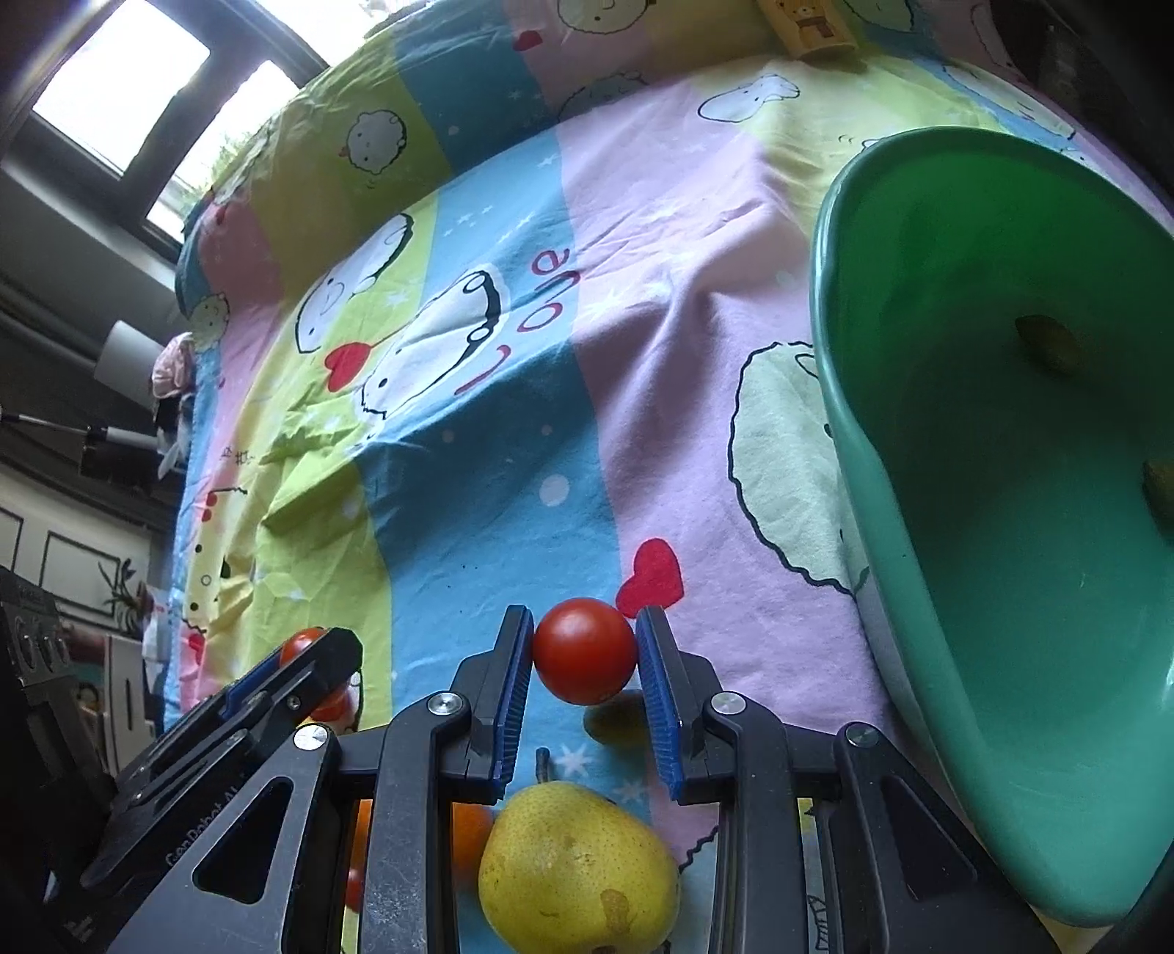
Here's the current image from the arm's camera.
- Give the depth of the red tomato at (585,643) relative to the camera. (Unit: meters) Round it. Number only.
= 0.11
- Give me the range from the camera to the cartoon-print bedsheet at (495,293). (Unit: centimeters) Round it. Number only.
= 22
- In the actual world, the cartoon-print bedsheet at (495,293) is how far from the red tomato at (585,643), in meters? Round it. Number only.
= 0.19
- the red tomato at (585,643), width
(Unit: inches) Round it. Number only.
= 1
